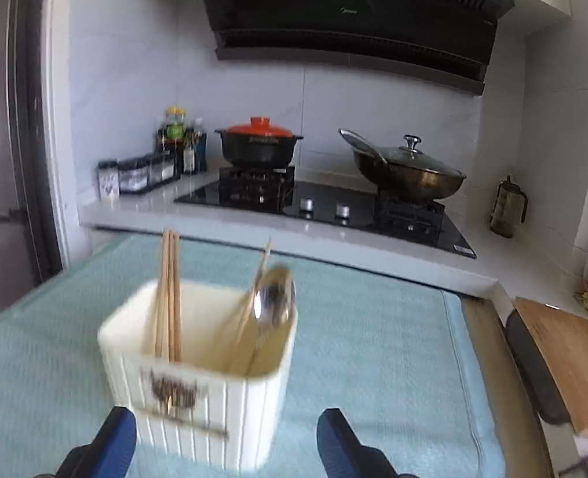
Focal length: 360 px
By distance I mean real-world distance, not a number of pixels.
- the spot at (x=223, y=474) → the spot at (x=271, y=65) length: 124.4 centimetres
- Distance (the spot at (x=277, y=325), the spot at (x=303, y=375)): 13.5 centimetres
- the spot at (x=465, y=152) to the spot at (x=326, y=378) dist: 103.5 centimetres
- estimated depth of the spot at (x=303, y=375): 42.8 centimetres
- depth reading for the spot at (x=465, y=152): 113.6 centimetres
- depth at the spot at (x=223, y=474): 27.5 centimetres
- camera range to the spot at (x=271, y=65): 118.1 centimetres
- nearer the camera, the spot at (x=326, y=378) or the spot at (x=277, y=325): the spot at (x=277, y=325)
